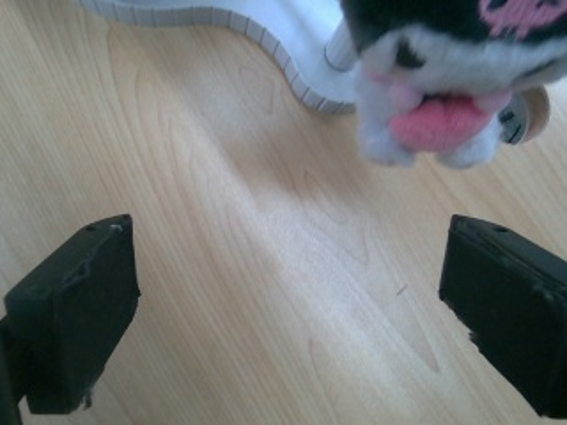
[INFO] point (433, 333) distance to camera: 9 inches
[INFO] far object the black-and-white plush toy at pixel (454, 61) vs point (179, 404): point (179, 404)
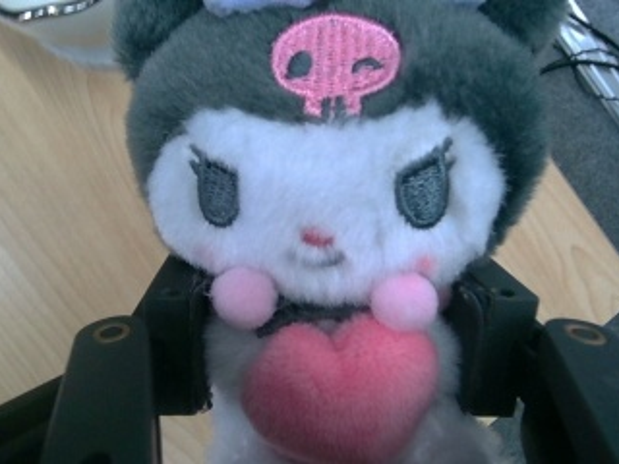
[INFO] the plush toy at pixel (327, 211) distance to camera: 3 inches
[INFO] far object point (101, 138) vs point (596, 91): point (596, 91)
